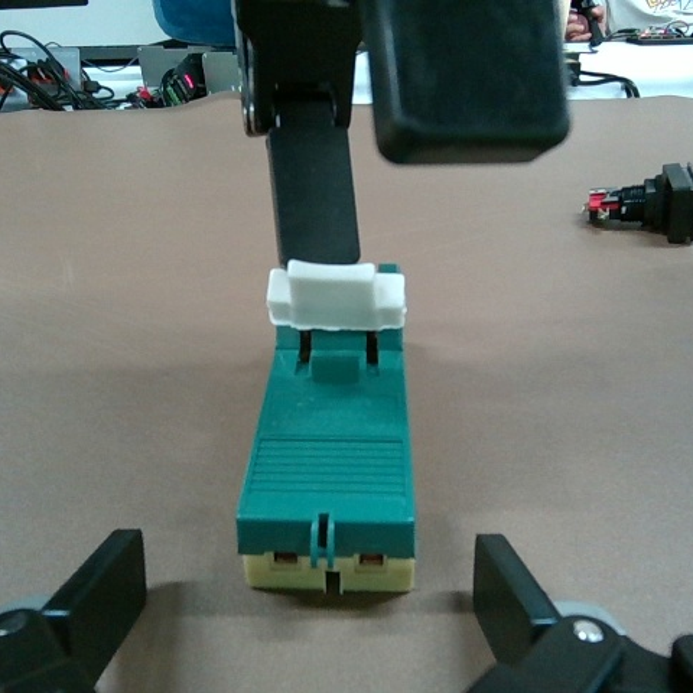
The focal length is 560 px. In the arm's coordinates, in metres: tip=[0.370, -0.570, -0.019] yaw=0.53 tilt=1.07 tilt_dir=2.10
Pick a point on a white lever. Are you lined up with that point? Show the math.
White lever: at (337, 299)
Where the gripper would land, going straight down: (313, 564)
Error right in the picture ≈ 0.008 m
Error up in the picture ≈ 0.052 m
Picture right, in the arm's axes = (cos(yaw), sin(yaw)) = (cos(0.53), sin(0.53)) = (0.863, 0.506)
Picture up, in the arm's axes = (-sin(yaw), cos(yaw)) = (-0.506, 0.863)
Move = error right × picture right + error up × picture up = 0.008 × (0.863, 0.506) + 0.052 × (-0.506, 0.863) = (-0.019, 0.049) m
New position = tip + move = (0.370, -0.570) + (-0.019, 0.049) = (0.351, -0.521) m
Distance to move = √((-0.019)² + 0.049²) = 0.053 m
Lined up (within 0.02 m)? 0.053 ≥ 0.02, so no
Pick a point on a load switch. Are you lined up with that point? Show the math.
Load switch: at (331, 459)
Where the gripper would land, going straight down: (313, 564)
Error right in the picture ≈ 0.007 m
Error up in the picture ≈ 0.004 m
Picture right, in the arm's axes = (cos(yaw), sin(yaw)) = (cos(0.53), sin(0.53)) = (0.863, 0.506)
Picture up, in the arm's axes = (-sin(yaw), cos(yaw)) = (-0.506, 0.863)
Move = error right × picture right + error up × picture up = 0.007 × (0.863, 0.506) + 0.004 × (-0.506, 0.863) = (0.004, 0.007) m
New position = tip + move = (0.370, -0.570) + (0.004, 0.007) = (0.374, -0.563) m
Distance to move = √(0.004² + 0.007²) = 0.008 m
Lined up (within 0.02 m)? 0.008 < 0.02, so yes
